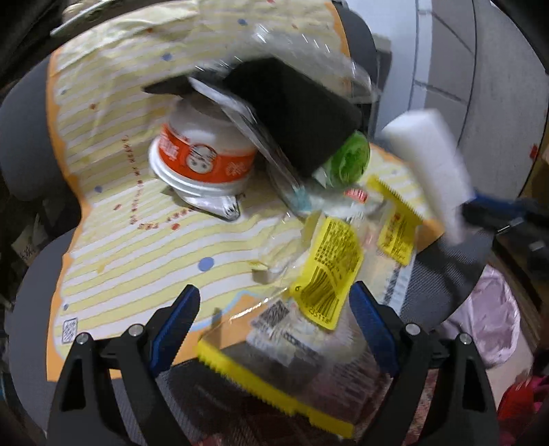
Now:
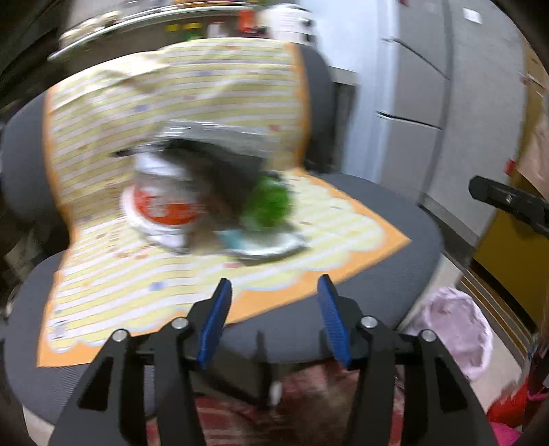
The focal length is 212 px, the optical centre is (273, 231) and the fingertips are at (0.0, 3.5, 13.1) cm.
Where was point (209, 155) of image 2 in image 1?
[286, 85]
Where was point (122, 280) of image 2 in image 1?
[151, 259]
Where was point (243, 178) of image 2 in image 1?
[342, 114]
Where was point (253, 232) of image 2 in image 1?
[324, 190]
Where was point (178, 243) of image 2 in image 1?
[225, 206]
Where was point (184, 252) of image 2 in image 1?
[235, 218]
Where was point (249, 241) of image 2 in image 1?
[322, 201]
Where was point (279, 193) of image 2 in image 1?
[359, 143]
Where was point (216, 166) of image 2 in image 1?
[289, 101]
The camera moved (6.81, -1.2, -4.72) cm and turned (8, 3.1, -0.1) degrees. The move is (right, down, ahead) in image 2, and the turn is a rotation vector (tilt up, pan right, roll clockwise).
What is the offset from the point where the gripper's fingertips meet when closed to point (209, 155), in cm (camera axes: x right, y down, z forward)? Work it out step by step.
Same point in image 1: (286, 85)
Lens distortion: too large to triangulate
Depth ≈ 19.8 cm
Right of the camera ≈ -6.5 cm
Down from the camera ≈ -7.7 cm
From the fingertips = (right, down, depth) − fingertips = (-6.5, -7.7, 19.8) − (0.0, 3.5, 13.1) = (-6.5, -11.2, 6.7) cm
Between the fingers? no
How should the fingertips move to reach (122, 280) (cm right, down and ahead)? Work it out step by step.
Same point in image 1: (151, 259)
Lens distortion: too large to triangulate
Depth ≈ 22.6 cm
Right of the camera ≈ -20.4 cm
Down from the camera ≈ 6.6 cm
From the fingertips = (right, down, depth) − fingertips = (-20.4, 6.6, 22.6) − (0.0, 3.5, 13.1) = (-20.4, 3.1, 9.5) cm
Between the fingers? no
